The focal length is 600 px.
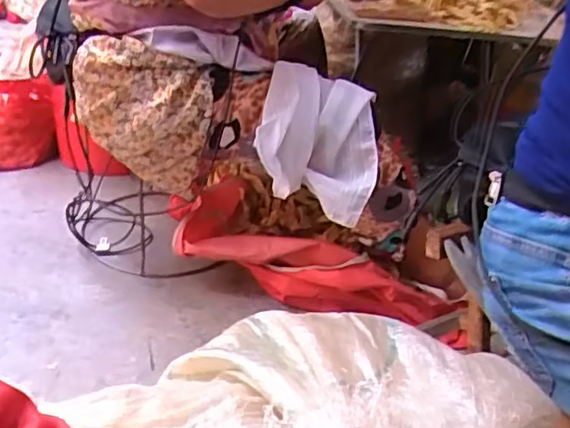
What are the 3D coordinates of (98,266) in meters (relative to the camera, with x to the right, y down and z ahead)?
(-0.366, 0.103, 1.173)

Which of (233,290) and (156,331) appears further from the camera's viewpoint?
(233,290)

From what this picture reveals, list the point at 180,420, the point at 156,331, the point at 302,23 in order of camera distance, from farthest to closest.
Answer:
the point at 302,23, the point at 156,331, the point at 180,420

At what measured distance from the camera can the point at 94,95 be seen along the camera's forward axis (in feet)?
3.04

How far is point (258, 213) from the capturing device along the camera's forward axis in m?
1.21

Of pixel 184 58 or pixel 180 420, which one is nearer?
pixel 180 420

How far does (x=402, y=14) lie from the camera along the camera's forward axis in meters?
1.14

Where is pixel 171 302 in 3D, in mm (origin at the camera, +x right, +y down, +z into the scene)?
(-207, 162, 1089)

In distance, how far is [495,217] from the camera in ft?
2.07

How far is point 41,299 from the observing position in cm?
105.3

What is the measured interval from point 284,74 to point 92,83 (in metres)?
0.30

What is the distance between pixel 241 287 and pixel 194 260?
0.12 metres

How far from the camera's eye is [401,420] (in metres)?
0.41

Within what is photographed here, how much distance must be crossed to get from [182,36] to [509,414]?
72.1 centimetres

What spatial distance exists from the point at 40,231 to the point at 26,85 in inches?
16.03

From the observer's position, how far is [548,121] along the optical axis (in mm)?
563

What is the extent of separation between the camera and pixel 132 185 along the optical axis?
4.594 ft

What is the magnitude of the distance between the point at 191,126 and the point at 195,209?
0.783 feet

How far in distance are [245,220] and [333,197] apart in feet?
0.91

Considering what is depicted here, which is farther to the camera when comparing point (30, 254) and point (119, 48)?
point (30, 254)

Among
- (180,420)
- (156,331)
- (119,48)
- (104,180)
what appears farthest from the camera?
(104,180)

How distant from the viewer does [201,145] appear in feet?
3.14

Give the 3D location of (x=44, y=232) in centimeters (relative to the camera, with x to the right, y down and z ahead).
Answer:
(-50.1, 3.9, 124.4)
